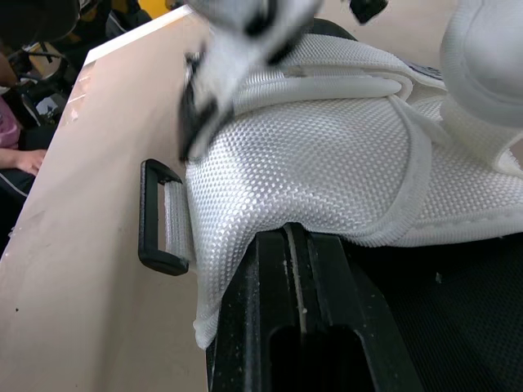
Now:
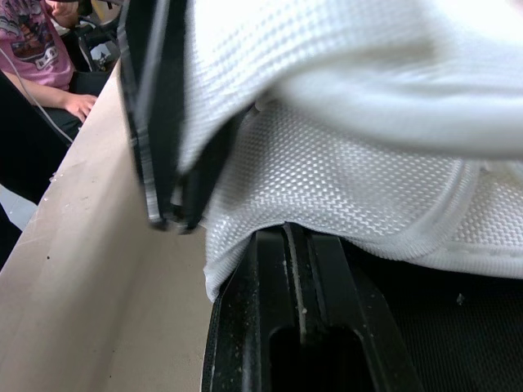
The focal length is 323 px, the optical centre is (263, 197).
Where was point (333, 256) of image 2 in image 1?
on the gripper
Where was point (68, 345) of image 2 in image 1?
out of view
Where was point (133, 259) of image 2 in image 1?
[106, 292]
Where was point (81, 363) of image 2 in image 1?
out of view
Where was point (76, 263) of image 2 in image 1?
[47, 309]
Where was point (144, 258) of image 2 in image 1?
[117, 289]
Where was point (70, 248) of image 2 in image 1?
[39, 296]
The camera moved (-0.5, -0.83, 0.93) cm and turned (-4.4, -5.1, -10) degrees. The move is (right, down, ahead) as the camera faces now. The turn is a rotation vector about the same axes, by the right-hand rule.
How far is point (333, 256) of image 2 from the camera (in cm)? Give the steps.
Same point in image 1: it moves with the camera, so can't triangulate
Estimated depth ≈ 6.4 cm
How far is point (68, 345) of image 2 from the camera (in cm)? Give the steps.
Same point in image 1: out of view, so can't triangulate
Estimated depth ≈ 12.5 cm
